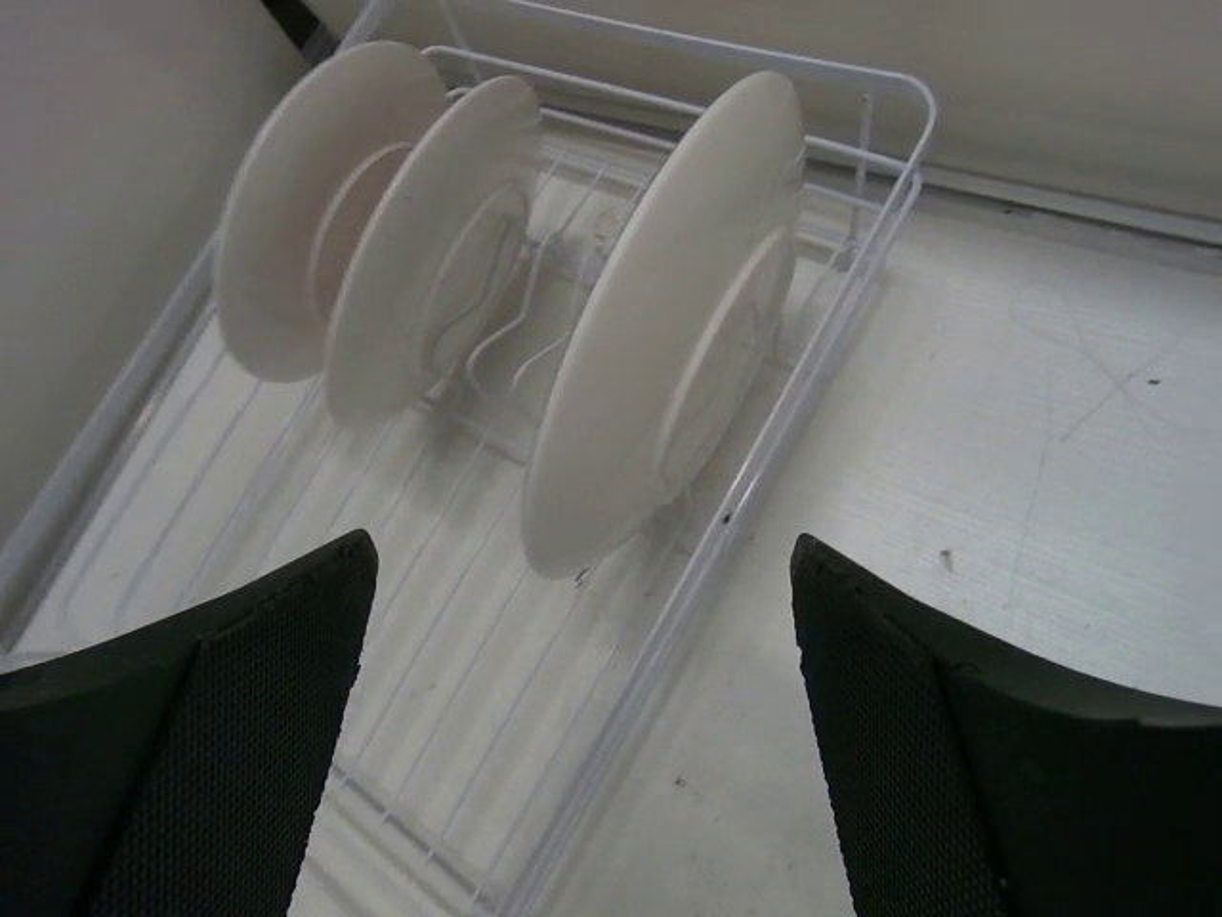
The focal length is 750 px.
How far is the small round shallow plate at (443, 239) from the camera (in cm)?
32.8
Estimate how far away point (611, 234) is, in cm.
44.5
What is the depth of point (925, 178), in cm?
39.4
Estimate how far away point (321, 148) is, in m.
0.317
